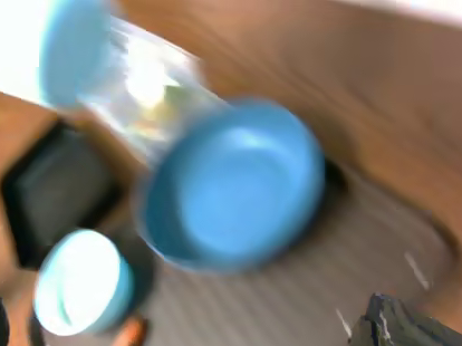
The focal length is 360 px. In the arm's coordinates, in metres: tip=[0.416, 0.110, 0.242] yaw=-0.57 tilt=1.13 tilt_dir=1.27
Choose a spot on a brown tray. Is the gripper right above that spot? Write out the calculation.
Brown tray: at (247, 337)
Spot straight below the gripper: below the image
Gap right in the image ≈ -0.071 m
Gap up in the image ≈ 0.063 m
Image right, in the arm's axes = (cos(yaw), sin(yaw)) = (cos(-0.57), sin(-0.57)) = (0.842, -0.540)
Image up, in the arm's axes = (-sin(yaw), cos(yaw)) = (0.540, 0.842)
Move = gap right × image right + gap up × image up = -0.071 × (0.842, -0.540) + 0.063 × (0.540, 0.842) = (-0.026, 0.091) m
Goal = tip + move = (0.416, 0.110) + (-0.026, 0.091) = (0.390, 0.201) m
Distance to move = √((-0.026)² + 0.091²) = 0.095 m
Lined up (within 0.02 m)? 0.095 ≥ 0.02, so no
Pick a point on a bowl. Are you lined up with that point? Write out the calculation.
Bowl: at (232, 191)
Spot straight below the gripper: below the image
Gap right in the image ≈ -0.069 m
Gap up in the image ≈ 0.226 m
Image right, in the arm's axes = (cos(yaw), sin(yaw)) = (cos(-0.57), sin(-0.57)) = (0.842, -0.540)
Image up, in the arm's axes = (-sin(yaw), cos(yaw)) = (0.540, 0.842)
Move = gap right × image right + gap up × image up = -0.069 × (0.842, -0.540) + 0.226 × (0.540, 0.842) = (0.064, 0.228) m
Goal = tip + move = (0.416, 0.110) + (0.064, 0.228) = (0.480, 0.338) m
Distance to move = √(0.064² + 0.228²) = 0.237 m
Lined up (within 0.02 m)? 0.237 ≥ 0.02, so no
